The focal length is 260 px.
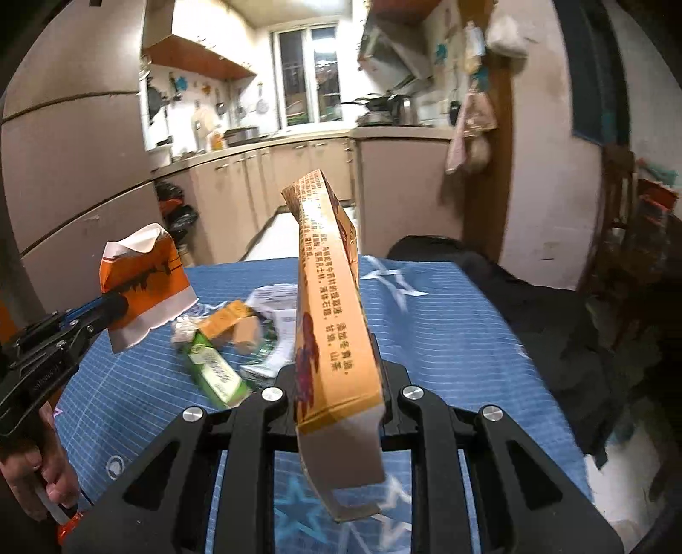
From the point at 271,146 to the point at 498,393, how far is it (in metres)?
2.693

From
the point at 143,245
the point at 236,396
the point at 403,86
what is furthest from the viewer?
the point at 403,86

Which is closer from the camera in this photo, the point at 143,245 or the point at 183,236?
the point at 143,245

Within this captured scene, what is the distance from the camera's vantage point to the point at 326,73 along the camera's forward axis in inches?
89.98

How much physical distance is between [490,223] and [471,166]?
260 mm

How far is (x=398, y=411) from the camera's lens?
7.6cm

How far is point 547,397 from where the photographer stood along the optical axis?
0.270 meters

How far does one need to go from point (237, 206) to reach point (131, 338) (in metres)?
1.676

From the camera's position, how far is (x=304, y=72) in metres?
2.269

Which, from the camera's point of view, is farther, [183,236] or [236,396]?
[183,236]

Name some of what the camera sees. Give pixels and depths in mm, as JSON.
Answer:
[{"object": "green box", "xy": [215, 370], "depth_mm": 273}, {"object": "table", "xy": [448, 341], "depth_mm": 396}, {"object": "flat yellow cardboard box", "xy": [328, 298], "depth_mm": 78}, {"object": "yellow carton", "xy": [225, 318], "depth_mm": 358}]

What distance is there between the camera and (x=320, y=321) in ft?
0.241

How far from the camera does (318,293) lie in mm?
80

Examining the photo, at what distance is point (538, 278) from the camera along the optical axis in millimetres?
1011

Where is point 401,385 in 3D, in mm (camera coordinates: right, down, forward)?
(21, 37, 87)

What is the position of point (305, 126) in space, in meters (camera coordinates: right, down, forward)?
(-0.446, -1.784, 2.621)

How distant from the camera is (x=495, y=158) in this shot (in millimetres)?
793

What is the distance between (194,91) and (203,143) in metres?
0.540
